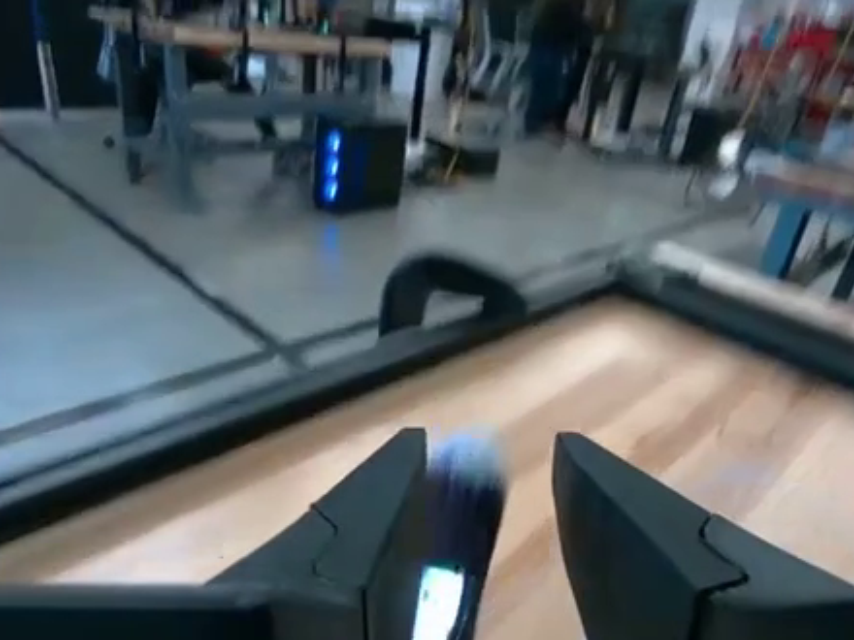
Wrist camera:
You point straight at the thin brush @ (455, 505) after moving 0.8 cm to the left and 1.0 cm down.
